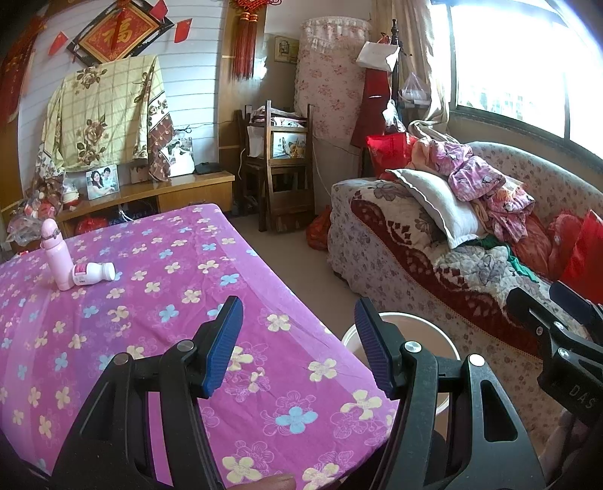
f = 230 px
(1) Under 0.6 metres from the camera, point (460,124)? Write 1 for yes and 0 for no.
Solution: 0
(2) Under 0.086 metres from the camera, point (203,409)? Write 1 for yes and 0 for no.
Solution: 0
(3) Under 0.3 metres from the camera, point (260,282)? Write 1 for yes and 0 for no.
Solution: 0
(4) Under 0.67 metres from the camera, point (294,137)? Write 1 for yes and 0 for no.
Solution: 0
(5) Under 0.8 metres from the camera, point (297,238)? Write 1 for yes and 0 for no.
Solution: 0
(6) Under 4 metres from the camera, point (189,166)? Write 1 for yes and 0 for no.
Solution: 1
